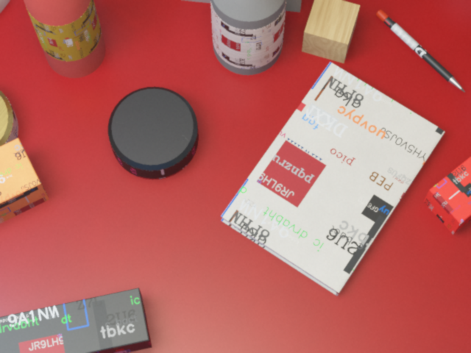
what depth is the surface at (118, 292) at
[inches]
Answer:
The depth is 38.9 inches.
what depth is the can near (153, 132) at
[inches]
Answer:
The depth is 41.0 inches.
what depth is the cube near (330, 29) at
[inches]
Answer:
The depth is 41.9 inches.
what depth is the book near (333, 178) at
[inches]
Answer:
The depth is 41.2 inches.
what depth is the pen near (418, 48) at
[inches]
Answer:
The depth is 43.2 inches.
